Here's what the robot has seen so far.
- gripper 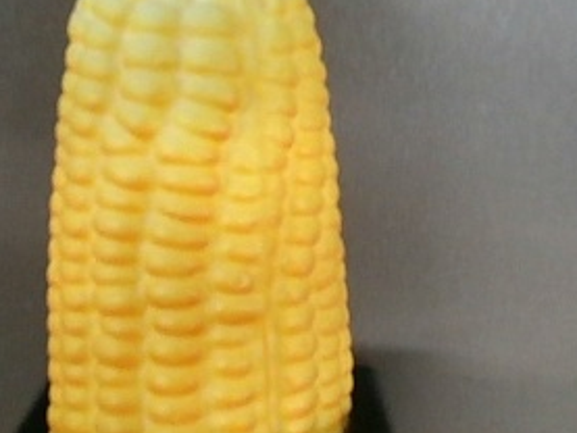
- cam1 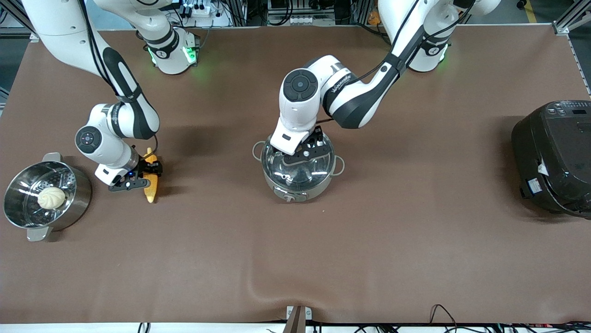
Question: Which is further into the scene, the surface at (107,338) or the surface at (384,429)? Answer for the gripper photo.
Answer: The surface at (384,429).

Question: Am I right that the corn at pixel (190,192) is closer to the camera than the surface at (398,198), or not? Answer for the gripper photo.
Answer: Yes.

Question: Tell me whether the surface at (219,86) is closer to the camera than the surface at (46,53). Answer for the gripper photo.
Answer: Yes.

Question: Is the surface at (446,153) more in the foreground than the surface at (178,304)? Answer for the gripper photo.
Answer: No.

